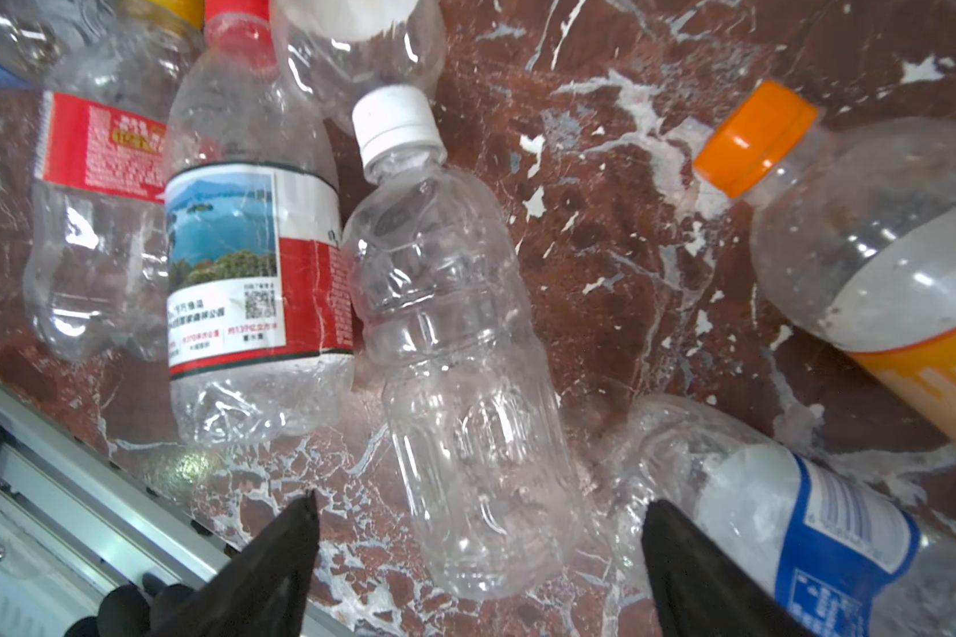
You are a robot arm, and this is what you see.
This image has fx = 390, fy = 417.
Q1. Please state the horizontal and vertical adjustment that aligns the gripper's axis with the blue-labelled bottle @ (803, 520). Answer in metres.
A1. right by 0.100 metres and down by 0.022 metres

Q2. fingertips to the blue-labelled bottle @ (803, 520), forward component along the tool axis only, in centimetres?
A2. roughly 1.3 centimetres

